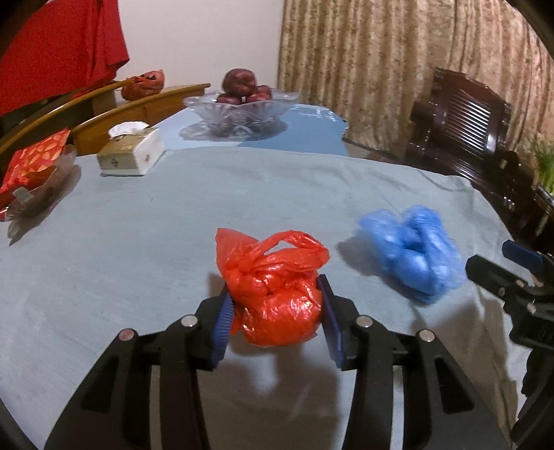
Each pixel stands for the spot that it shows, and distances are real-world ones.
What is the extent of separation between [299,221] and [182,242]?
0.403 feet

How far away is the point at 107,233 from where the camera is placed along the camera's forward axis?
0.679 ft

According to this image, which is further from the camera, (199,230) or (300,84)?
(300,84)

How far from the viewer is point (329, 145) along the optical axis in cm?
43.6

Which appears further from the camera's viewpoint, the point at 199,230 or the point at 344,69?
the point at 344,69

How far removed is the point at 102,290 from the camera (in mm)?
151

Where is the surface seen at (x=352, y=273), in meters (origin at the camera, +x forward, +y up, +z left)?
(0.181, -0.042, -0.066)

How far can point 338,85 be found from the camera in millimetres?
1713

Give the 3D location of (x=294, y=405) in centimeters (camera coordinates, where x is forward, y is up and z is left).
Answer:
(10.1, -11.3, -1.1)

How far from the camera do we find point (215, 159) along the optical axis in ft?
1.083

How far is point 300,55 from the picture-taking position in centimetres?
172.2

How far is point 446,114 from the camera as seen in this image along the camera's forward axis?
1084 millimetres

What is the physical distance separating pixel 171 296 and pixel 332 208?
0.193 meters

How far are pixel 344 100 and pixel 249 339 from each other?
2.189 m

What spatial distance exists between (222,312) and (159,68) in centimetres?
164.0

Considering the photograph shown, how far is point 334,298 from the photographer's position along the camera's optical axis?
0.092 meters

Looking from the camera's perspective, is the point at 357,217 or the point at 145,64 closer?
the point at 357,217

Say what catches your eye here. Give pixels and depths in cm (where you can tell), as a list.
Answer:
- knotted red plastic bag (275, 300): 9.5 cm
- tissue box (130, 151): 27.7 cm
- red patterned packet (34, 161)
